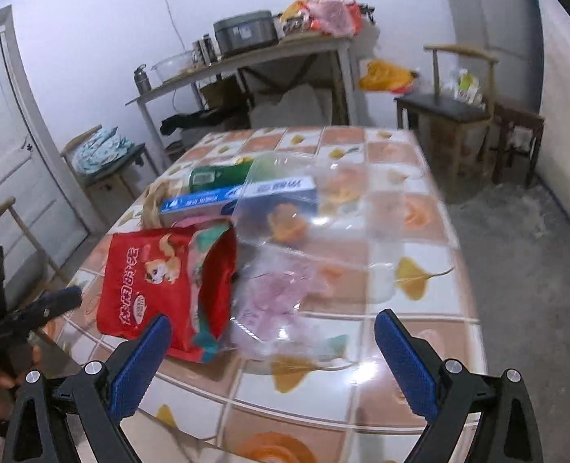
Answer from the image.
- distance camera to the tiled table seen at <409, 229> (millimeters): 271
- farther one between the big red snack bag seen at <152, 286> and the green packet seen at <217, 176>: green packet
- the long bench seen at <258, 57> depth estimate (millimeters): 839
